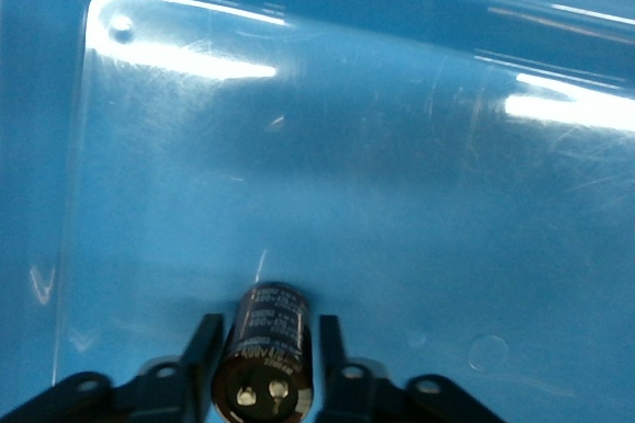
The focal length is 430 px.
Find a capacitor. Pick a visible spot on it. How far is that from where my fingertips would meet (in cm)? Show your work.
Where the fingertips would meet: pixel (269, 354), depth ≈ 16.4 cm
Capacitor: pixel (269, 355), depth ≈ 12.2 cm
Forward = object depth - fingertip depth = 12.2 - 16.4 = -4.2 cm
Right of the fingertips ≈ 0.3 cm
Down from the fingertips ≈ -1.6 cm
Straight-line distance = √(forward² + right² + down²) = √((-4.2)² + 0.3² + (-1.6)²) = 4.5 cm
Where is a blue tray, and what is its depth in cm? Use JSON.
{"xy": [403, 167], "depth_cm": 15.3}
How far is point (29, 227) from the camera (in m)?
0.146
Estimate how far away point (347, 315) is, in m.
0.167
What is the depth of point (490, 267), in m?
0.161
